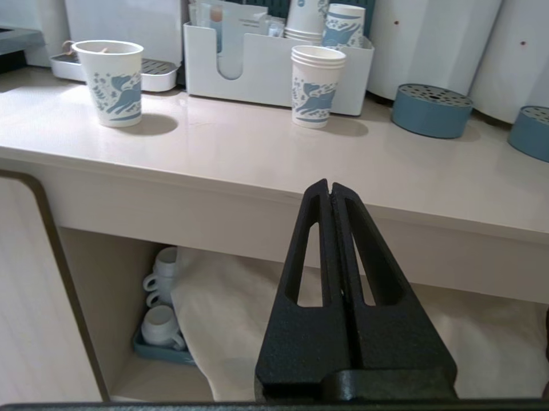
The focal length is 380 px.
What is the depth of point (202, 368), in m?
0.659
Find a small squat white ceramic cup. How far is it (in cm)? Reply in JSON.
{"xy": [161, 329], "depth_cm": 71.9}
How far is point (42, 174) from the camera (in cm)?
41.7
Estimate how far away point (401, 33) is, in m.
0.606
